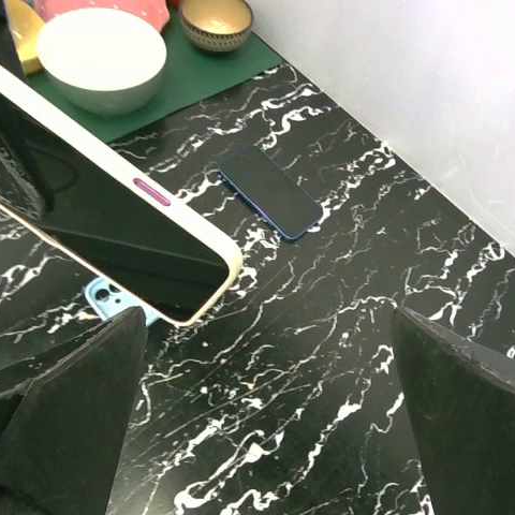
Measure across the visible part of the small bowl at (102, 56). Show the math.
Actual size ≈ 15.5 cm
Opposite edges: (37, 38), (160, 79)
Size in the image = √((160 - 37)² + (79 - 38)²) = 130 px
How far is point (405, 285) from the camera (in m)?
0.54
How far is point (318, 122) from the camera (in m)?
0.65
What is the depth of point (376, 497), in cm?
41.9
